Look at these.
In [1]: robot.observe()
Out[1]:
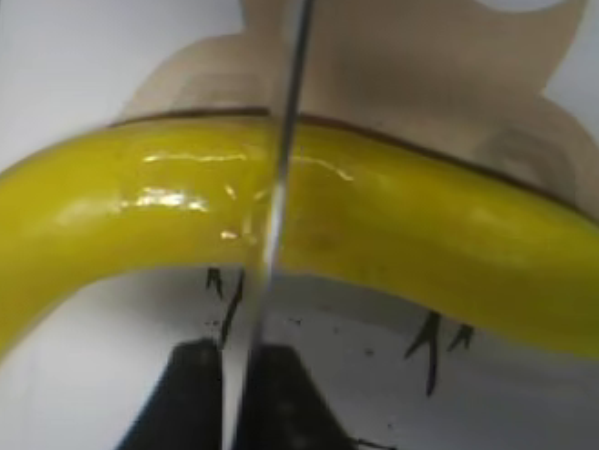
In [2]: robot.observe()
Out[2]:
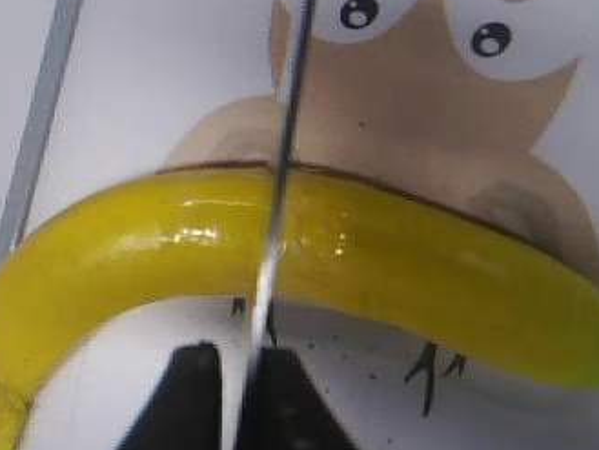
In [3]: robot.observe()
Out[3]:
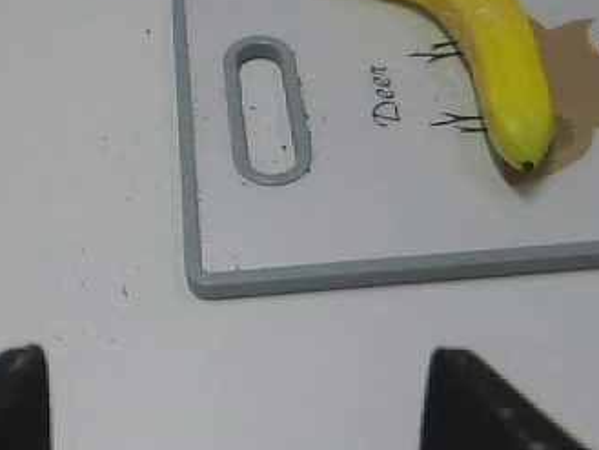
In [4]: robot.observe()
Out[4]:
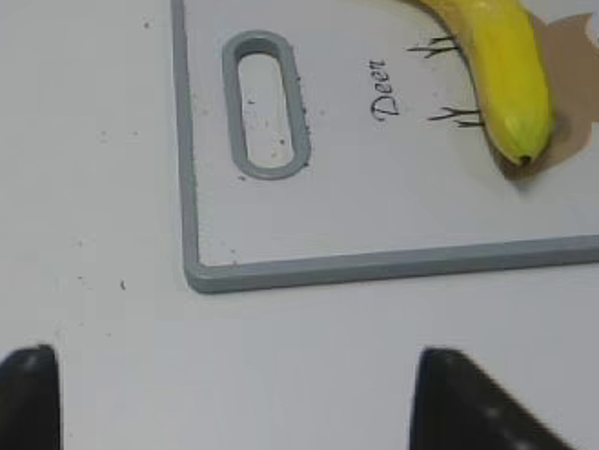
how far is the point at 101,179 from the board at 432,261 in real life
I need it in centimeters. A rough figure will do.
17 centimeters
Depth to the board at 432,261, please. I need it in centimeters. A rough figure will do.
41 centimeters
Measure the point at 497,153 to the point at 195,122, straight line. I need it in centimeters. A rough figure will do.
15 centimeters
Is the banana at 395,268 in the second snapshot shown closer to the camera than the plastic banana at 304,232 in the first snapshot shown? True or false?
false
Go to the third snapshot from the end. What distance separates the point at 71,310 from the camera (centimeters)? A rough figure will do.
24 centimeters
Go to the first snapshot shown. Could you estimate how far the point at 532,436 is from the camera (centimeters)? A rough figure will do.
24 centimeters
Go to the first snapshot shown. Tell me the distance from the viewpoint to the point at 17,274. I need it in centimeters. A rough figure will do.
20 centimeters
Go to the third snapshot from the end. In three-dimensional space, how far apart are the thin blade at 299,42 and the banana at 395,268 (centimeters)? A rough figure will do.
7 centimeters
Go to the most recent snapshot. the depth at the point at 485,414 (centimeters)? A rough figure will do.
10 centimeters
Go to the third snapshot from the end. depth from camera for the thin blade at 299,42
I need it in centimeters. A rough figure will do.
26 centimeters
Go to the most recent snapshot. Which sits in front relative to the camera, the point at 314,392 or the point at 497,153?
the point at 314,392
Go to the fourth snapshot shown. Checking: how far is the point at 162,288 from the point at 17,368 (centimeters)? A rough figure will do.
31 centimeters
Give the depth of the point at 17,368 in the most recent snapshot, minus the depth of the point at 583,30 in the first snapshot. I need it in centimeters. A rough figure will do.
-12 centimeters
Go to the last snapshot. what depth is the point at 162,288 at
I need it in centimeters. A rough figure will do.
41 centimeters
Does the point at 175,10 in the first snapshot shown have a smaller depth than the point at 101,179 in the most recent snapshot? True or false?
true
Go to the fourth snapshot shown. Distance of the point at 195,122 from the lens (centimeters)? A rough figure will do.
47 centimeters
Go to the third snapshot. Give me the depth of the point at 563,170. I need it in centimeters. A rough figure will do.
45 centimeters
